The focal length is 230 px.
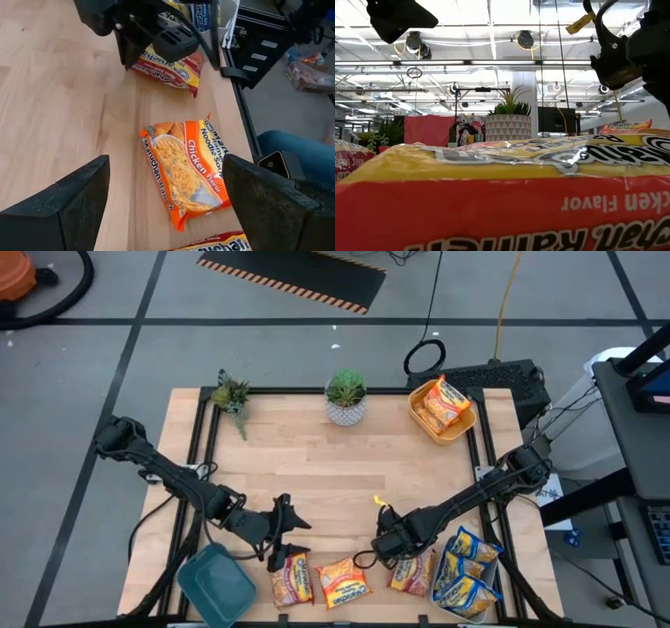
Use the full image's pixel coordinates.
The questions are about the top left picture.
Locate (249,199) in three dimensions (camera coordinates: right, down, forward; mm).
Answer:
(30, 27, 86)

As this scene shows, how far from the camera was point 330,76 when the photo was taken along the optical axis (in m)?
2.152

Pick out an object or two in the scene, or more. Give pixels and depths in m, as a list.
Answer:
- orange chicken packet [186,171]: 0.268 m

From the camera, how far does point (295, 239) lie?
0.212 feet

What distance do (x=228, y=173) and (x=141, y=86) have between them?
0.288m

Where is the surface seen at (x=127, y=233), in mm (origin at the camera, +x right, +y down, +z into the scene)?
(-43, 116, 237)

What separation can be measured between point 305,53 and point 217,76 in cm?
228.1

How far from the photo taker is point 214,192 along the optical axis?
26.3 centimetres

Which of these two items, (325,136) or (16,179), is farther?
(325,136)

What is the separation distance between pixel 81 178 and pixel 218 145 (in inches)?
9.69

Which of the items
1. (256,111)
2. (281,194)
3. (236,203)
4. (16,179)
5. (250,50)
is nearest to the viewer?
(281,194)

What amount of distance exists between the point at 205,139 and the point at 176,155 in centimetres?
4.7

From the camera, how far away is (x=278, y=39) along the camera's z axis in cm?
61.9

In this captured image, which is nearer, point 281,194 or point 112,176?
point 281,194

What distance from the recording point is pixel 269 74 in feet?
6.713

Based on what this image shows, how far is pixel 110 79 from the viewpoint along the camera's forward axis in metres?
0.356

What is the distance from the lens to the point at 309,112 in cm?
189.2

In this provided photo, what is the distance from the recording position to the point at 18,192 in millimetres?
225
